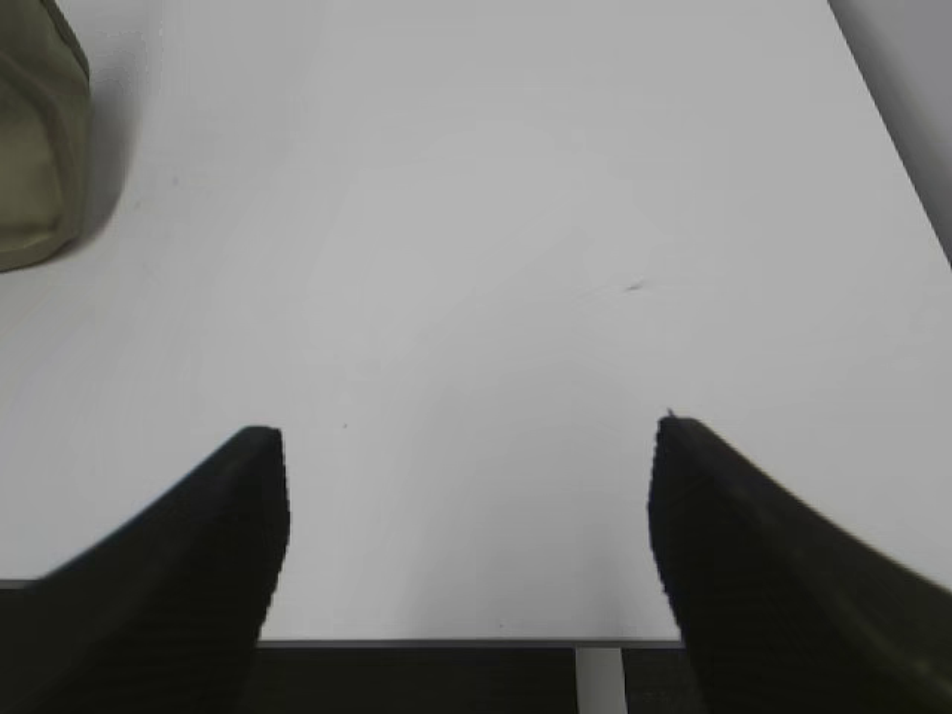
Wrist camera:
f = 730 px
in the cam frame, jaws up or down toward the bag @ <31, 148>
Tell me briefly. Up, toward the bag @ <31, 148>.
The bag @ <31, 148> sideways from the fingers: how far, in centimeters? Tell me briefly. 17.0 cm left.
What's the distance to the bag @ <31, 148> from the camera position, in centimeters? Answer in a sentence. Its depth is about 29.1 cm.
